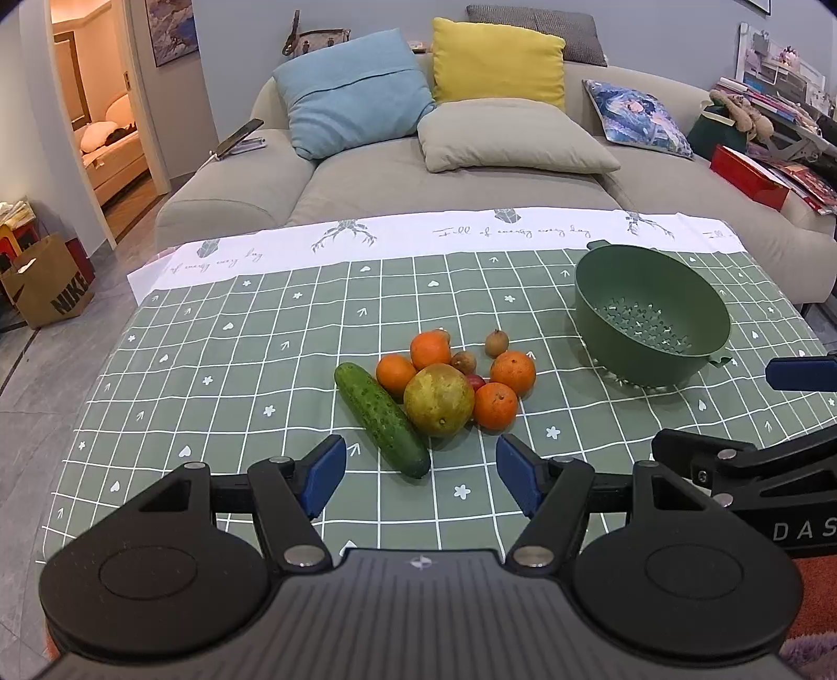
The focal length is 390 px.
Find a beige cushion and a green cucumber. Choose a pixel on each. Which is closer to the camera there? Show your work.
Beige cushion: at (507, 133), depth ≈ 77.1 cm
Green cucumber: at (373, 407), depth ≈ 34.4 cm
Compare the depths: 34.4 < 77.1
Answer: green cucumber
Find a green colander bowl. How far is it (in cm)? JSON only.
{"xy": [649, 317], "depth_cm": 45.7}
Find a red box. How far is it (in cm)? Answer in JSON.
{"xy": [733, 168], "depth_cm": 81.2}
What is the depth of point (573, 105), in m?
1.083
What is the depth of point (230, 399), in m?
0.401
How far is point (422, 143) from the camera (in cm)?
83.0
